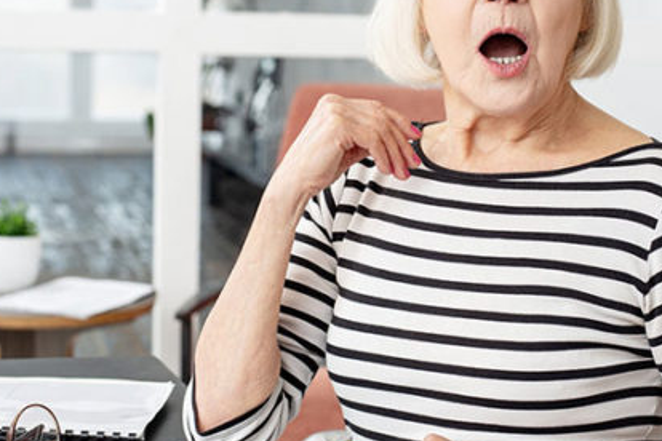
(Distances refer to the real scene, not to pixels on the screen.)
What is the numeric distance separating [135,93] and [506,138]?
1.84 metres

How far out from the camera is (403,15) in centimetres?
169

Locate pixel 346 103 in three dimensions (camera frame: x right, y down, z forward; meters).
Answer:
(0.02, -0.13, 1.54)

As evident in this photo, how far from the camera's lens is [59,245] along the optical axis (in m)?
3.49

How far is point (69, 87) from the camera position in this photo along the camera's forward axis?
3.35 meters

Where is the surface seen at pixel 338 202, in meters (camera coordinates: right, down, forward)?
(0.01, -0.02, 1.63)

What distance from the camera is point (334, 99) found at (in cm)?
154

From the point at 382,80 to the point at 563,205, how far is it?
6.27ft

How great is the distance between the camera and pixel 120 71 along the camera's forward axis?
3276 mm

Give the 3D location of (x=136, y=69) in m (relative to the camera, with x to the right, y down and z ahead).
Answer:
(-0.46, -0.36, 3.27)

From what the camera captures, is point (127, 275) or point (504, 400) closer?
point (504, 400)

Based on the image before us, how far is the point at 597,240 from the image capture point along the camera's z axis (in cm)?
147

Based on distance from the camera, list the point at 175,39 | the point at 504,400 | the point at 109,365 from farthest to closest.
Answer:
the point at 175,39 > the point at 109,365 > the point at 504,400

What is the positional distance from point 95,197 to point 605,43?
200 centimetres

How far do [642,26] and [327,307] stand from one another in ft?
7.06

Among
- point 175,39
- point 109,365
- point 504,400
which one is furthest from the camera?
point 175,39

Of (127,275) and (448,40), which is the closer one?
(448,40)

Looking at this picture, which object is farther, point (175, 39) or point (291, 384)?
point (175, 39)

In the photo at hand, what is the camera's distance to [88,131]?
11.4 ft

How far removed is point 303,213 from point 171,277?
174 cm

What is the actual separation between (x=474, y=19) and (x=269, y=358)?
45cm

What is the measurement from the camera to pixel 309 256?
1.61 metres

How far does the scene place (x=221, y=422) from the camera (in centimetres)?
141
